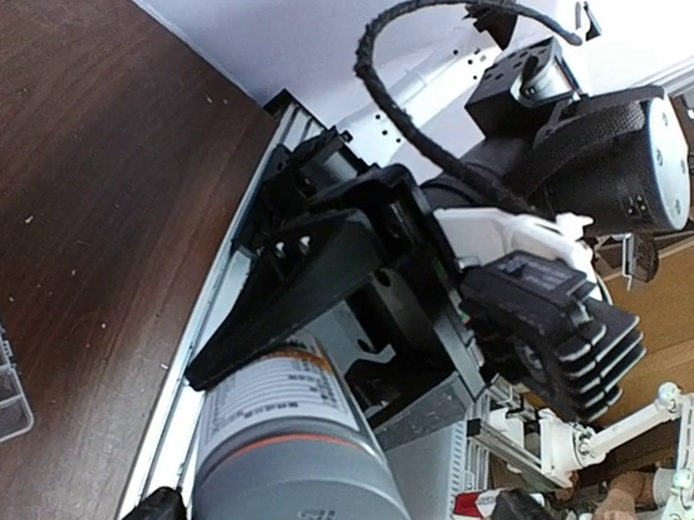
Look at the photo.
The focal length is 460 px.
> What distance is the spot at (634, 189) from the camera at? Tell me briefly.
155 mm.
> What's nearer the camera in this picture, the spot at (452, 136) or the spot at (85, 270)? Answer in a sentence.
The spot at (85, 270) is nearer.
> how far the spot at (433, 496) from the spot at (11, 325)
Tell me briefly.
Around 571 mm, point to point.
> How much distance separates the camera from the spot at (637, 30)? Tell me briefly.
Somewhere near 513 mm.
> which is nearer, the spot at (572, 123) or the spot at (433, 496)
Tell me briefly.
The spot at (572, 123), I think.
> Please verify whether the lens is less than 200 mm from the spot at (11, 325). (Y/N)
N
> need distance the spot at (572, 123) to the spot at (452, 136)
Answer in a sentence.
I get 545 mm.
